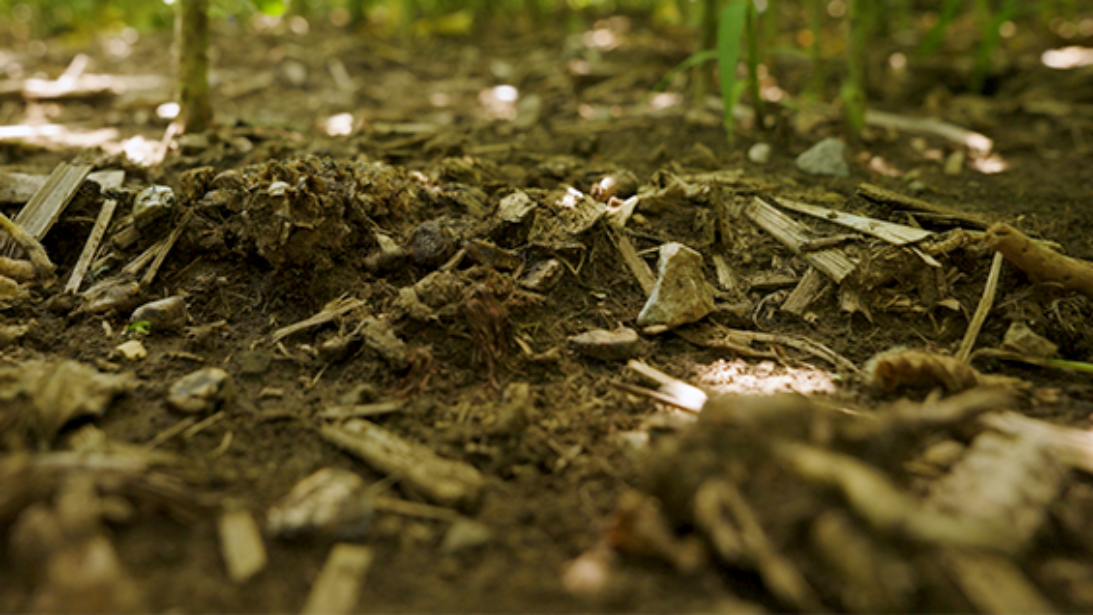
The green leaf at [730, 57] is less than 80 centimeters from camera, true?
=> yes
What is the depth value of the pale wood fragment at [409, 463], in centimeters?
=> roughly 24.0 centimeters
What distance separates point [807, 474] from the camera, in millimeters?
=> roughly 204 millimeters
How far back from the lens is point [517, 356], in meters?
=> roughly 0.287 meters
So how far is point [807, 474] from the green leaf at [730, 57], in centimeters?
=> roughly 21.1 centimeters
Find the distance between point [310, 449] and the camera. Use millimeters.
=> roughly 249 millimeters
